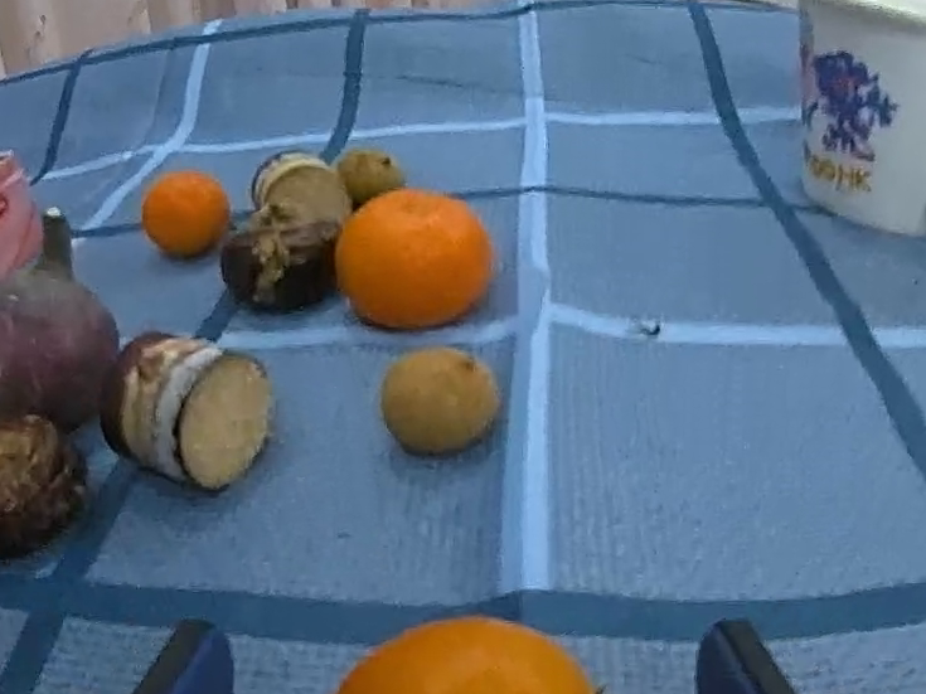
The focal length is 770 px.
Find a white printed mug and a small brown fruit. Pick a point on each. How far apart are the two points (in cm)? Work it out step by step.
White printed mug: at (900, 74), depth: about 23.4 cm
Small brown fruit: at (437, 398), depth: about 17.6 cm
Offset across the image: about 21.3 cm
Depth offset = 23.4 - 17.6 = 5.8 cm
Straight-line distance = sqrt(offset across the image^2 + depth offset^2) = sqrt(21.3^2 + 5.8^2) = 22.1 cm
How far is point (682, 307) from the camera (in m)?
0.23
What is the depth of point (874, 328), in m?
0.22
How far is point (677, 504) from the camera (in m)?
0.17
